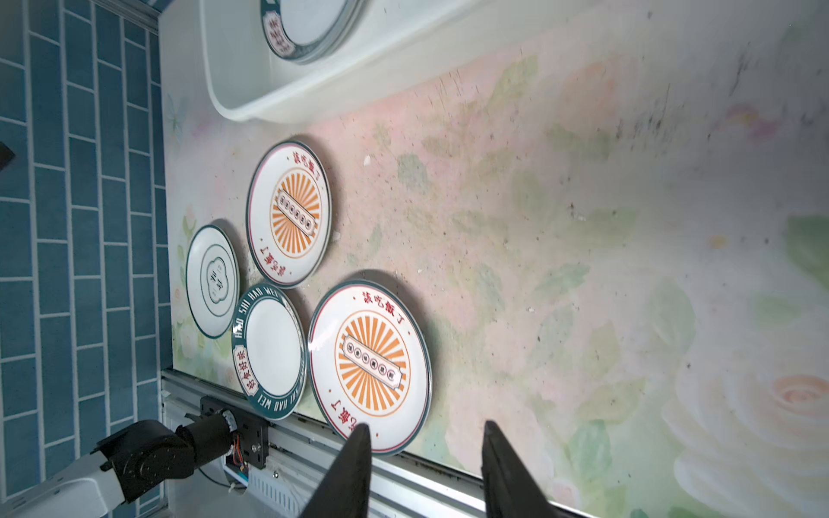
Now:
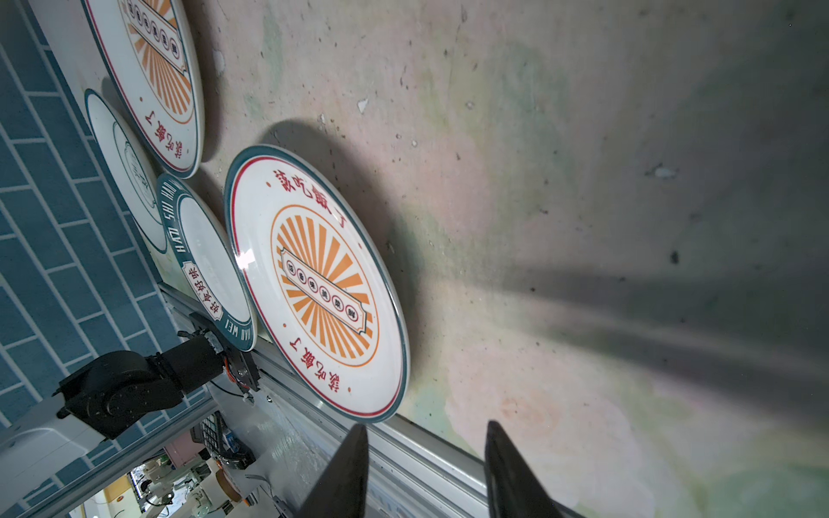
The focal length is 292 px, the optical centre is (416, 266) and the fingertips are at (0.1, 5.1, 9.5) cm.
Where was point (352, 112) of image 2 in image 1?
[413, 272]
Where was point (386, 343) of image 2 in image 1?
[414, 393]
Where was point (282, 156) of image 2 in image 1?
[372, 285]
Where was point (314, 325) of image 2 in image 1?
[357, 388]
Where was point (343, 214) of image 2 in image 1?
[404, 316]
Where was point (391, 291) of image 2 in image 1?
[427, 355]
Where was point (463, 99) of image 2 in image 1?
[465, 277]
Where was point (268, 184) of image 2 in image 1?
[354, 298]
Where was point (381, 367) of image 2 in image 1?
[406, 411]
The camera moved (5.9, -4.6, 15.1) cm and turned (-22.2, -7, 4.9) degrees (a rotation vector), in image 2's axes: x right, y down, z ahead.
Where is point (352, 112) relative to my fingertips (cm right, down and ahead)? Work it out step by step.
In image 1: (413, 272)
Lens distortion: small
Corrected for the turn = (413, 272) rotated by (22.2, 7, -4.9) degrees = (446, 152)
Shift in x = 446 − 352 = 94 px
Pixels from centre = 446 − 416 = 30 px
Depth = (focal length × move right − pixels from centre × move ahead) ÷ shift = (292 × 5.9 − 30 × 15.1) ÷ 94 = (1722.8 − 453) ÷ 94 = 1269.8 ÷ 94 = 13.5 cm
Right of the camera ≈ -3.0 cm
Down from the camera ≈ -6.7 cm
From the fingertips = (right, down, depth) − fingertips = (-3.0, -6.7, 13.5) − (0.1, 5.1, 9.5) = (-3.1, -11.8, 4.0) cm
Would the fingertips close on that exact spot? no
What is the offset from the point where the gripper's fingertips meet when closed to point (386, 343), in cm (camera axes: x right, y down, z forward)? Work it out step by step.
In image 1: (414, 393)
Lens distortion: small, but non-square pixels can throw off triangulation
Estimated depth ≈ 17.1 cm
Right of the camera ≈ -1.8 cm
Down from the camera ≈ 4.2 cm
From the fingertips = (right, down, depth) − fingertips = (-1.8, 4.2, 17.1) − (0.1, 5.1, 9.5) = (-1.9, -0.9, 7.6) cm
Would the fingertips close on that exact spot? no
